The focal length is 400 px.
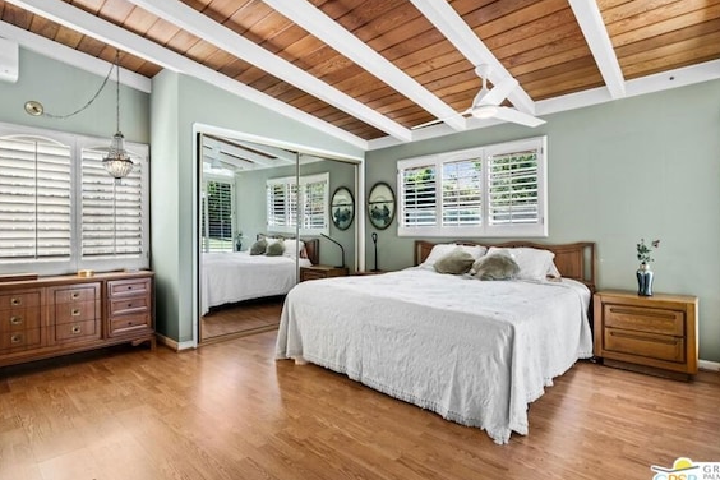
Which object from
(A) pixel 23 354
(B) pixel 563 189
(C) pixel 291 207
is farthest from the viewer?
(C) pixel 291 207

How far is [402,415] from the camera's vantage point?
2.73 meters

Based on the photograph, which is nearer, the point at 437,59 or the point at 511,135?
the point at 437,59

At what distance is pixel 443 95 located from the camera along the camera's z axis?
4.38 metres

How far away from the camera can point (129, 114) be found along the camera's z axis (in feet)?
15.1

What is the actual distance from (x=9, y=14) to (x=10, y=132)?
41.3 inches

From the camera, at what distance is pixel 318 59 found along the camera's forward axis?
3.90 metres

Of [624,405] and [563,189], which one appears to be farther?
[563,189]

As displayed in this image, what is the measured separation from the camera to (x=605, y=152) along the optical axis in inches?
156

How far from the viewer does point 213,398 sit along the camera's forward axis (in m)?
3.02

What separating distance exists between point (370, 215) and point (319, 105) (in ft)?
6.27

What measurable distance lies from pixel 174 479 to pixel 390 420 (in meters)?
1.30

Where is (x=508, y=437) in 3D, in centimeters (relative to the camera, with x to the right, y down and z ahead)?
(88, 116, 236)

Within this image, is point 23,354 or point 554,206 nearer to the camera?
point 23,354

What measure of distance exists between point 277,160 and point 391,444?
3814 millimetres

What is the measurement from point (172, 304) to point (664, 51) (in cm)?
521

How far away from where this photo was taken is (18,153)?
12.5ft

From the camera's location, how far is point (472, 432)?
2.48 meters

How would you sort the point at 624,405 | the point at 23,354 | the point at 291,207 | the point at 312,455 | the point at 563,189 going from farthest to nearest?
the point at 291,207 > the point at 563,189 > the point at 23,354 > the point at 624,405 > the point at 312,455

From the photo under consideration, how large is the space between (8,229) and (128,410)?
7.62 feet

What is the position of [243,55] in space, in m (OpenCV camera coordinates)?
(-1.09, -1.73, 3.66)

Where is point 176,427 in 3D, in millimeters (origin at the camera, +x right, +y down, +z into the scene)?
(-1186, 1209, 2596)

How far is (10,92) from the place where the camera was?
12.4 ft
